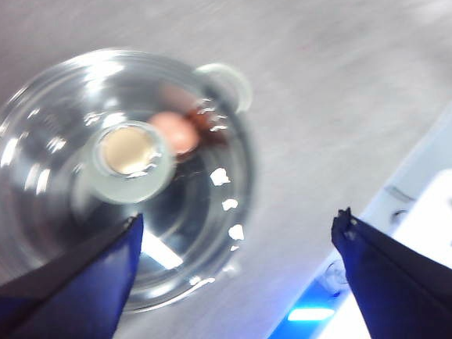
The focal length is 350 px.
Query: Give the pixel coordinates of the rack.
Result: This photo doesn't show any rack.
Query: Locate the lid with one point.
Result: (120, 175)
